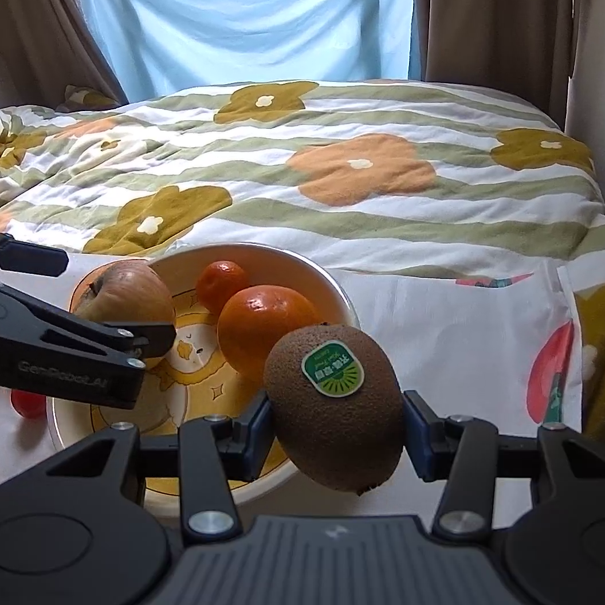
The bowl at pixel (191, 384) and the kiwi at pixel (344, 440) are 171 mm apart.
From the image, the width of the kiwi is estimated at 39 mm.
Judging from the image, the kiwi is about 56 mm long.
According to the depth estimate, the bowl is 260 mm from the camera.
